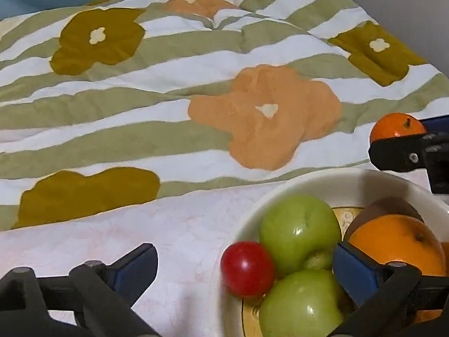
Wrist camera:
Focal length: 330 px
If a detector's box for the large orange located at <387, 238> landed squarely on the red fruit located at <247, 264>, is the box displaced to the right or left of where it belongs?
Left.
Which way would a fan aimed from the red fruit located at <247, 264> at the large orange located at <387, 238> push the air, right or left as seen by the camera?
Right.
